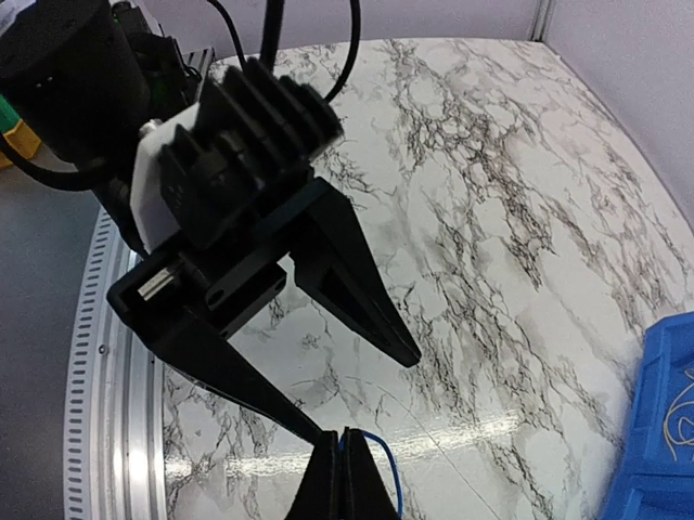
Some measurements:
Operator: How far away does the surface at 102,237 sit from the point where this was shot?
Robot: 41.7 cm.
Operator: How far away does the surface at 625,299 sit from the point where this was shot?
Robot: 33.7 cm.
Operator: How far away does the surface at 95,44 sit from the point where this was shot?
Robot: 10.0 cm.
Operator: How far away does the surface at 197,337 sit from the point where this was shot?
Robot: 11.9 cm.
